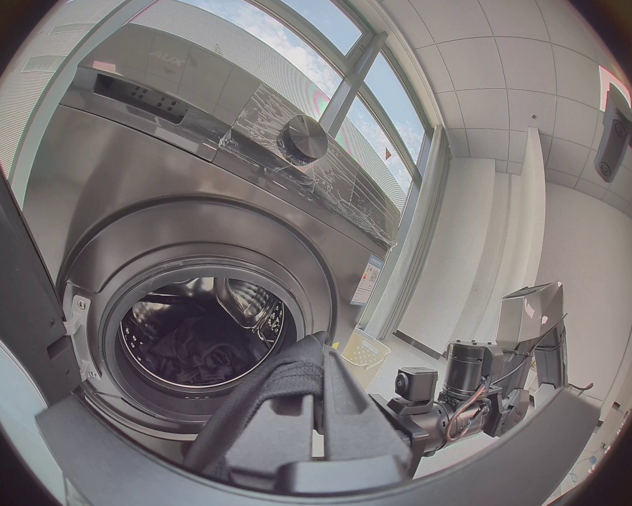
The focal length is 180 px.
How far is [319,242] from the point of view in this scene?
25.9cm

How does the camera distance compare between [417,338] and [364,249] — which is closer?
[364,249]

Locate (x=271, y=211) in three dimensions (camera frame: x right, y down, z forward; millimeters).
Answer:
(-52, -49, 204)

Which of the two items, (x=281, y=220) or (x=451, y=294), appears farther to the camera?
(x=451, y=294)

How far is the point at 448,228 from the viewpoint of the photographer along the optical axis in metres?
2.039

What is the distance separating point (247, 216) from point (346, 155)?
0.176m

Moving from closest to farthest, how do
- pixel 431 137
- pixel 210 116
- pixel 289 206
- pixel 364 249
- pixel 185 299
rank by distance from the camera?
pixel 210 116 < pixel 289 206 < pixel 364 249 < pixel 185 299 < pixel 431 137

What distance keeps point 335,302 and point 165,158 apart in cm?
32.5

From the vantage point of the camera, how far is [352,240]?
11.83 inches

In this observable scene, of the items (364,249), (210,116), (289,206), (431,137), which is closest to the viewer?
(210,116)

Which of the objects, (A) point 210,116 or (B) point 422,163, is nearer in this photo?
(A) point 210,116

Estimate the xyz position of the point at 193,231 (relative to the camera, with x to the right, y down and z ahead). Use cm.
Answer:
(-13.0, -2.3, 16.4)

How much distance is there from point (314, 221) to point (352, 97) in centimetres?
126.7

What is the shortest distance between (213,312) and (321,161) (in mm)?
492

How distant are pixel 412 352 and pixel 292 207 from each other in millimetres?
2305

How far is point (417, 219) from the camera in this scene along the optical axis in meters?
1.806

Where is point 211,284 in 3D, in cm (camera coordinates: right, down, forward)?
(-28.6, 8.7, 43.7)

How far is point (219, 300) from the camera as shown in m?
0.463

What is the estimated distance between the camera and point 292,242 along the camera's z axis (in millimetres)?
238

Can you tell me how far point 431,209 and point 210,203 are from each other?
7.703 feet

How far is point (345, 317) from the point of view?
353mm

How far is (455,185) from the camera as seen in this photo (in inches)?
79.92

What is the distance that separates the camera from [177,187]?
13.7 cm
